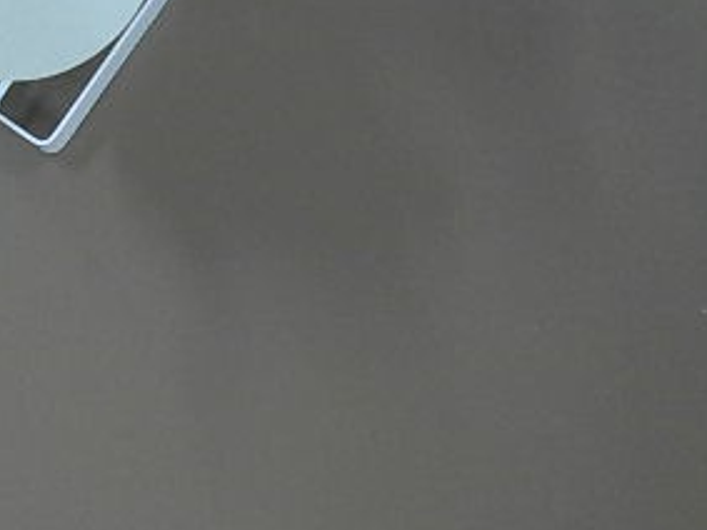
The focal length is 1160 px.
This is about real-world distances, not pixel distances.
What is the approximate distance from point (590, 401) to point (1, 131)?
22.3 cm

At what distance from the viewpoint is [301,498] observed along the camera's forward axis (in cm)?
39.0

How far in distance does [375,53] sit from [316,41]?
2.1cm

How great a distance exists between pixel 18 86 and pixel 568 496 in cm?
23.5

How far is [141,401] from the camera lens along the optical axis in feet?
1.288

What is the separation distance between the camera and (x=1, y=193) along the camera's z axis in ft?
1.311

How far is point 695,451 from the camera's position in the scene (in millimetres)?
396

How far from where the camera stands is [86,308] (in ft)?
1.298

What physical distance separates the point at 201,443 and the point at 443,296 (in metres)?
0.096

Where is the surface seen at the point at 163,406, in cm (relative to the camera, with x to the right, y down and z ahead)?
(-6.5, 4.8, 39.3)

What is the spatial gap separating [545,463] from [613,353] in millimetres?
43

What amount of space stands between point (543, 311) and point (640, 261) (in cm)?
3.6

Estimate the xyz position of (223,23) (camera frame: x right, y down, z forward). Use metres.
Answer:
(-0.046, -0.084, 0.409)

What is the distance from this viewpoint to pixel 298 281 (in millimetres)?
399

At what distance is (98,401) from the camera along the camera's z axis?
392 millimetres

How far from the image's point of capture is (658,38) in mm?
412

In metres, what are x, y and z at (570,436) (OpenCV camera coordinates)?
(0.072, 0.057, 0.396)

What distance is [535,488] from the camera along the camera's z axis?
393mm
